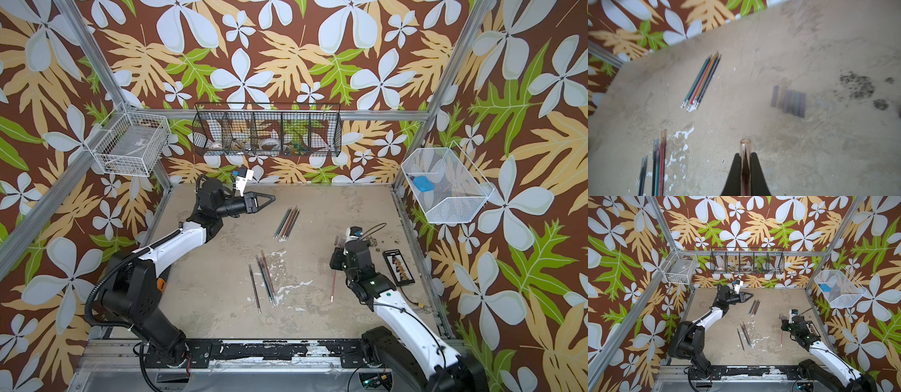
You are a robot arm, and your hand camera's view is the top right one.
The surface at 747,163 is how far from the camera?
A) 15.4 cm
B) 8.2 cm
C) 29.0 cm
Answer: B)
Which is closer: the surface at 828,7, the surface at 685,179?
A) the surface at 828,7
B) the surface at 685,179
Answer: B)
Please tell me the depth of the surface at 804,142 as seen from the camera.
A) 19.9 cm
B) 36.3 cm
Answer: A)
